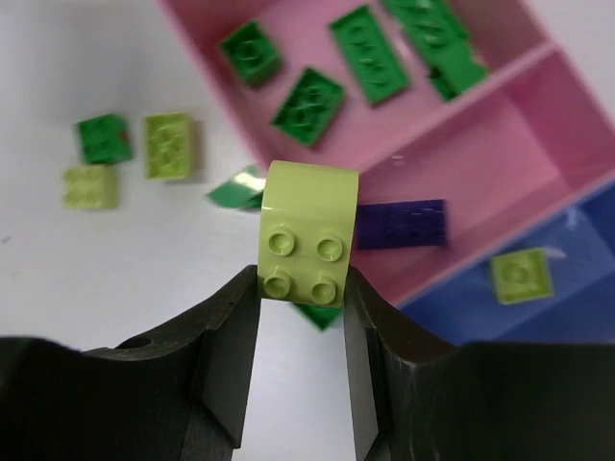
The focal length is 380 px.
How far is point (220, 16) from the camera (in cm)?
25.5
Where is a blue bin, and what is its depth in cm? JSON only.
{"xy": [578, 241], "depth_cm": 25.4}
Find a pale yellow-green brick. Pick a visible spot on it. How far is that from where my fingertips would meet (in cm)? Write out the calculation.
Where the fingertips would meet: pixel (301, 276), depth ≈ 14.9 cm
Pale yellow-green brick: pixel (307, 230), depth ≈ 12.4 cm
Forward = object depth - fingertip depth = 12.4 - 14.9 = -2.5 cm
Right of the fingertips ≈ 0.3 cm
Down from the fingertips ≈ -1.8 cm
Total distance = √(forward² + right² + down²) = √((-2.5)² + 0.3² + (-1.8)²) = 3.1 cm
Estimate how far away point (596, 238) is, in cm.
25.2
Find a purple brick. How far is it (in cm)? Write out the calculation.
Location: (402, 225)
Opposite edges: (399, 202), (402, 247)
Span in pixels = √((402 - 399)² + (247 - 202)²) = 45 px
Actual span ≈ 3.1 cm
Depth = focal length × actual span / span in pixels = 380 × 3.1 / 45 = 26.2 cm
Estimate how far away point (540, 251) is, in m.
0.23
